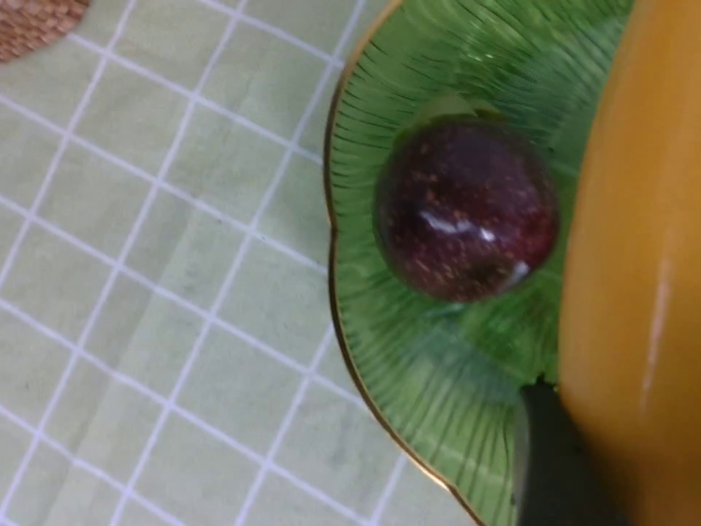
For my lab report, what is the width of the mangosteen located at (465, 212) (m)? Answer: 0.059 meters.
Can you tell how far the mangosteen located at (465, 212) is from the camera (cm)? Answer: 20.2 centimeters.
